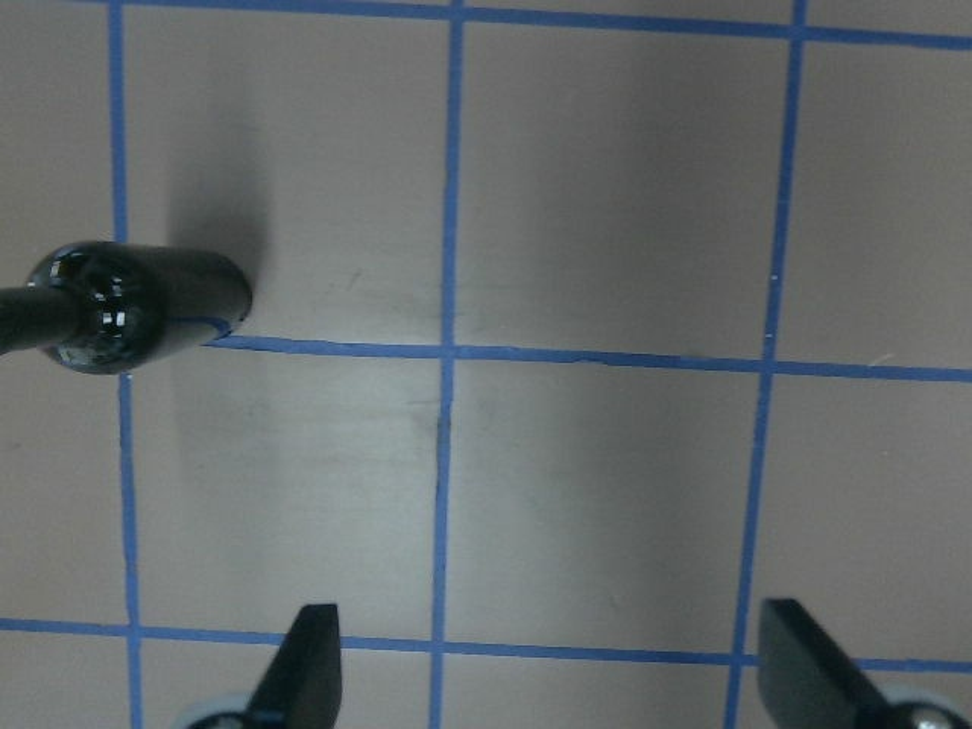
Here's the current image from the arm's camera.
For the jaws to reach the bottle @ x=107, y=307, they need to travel 8.1 in to the left, 2.6 in up and 8.0 in forward.
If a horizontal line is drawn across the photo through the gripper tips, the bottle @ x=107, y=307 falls above it.
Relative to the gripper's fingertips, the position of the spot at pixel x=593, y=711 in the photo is lower.
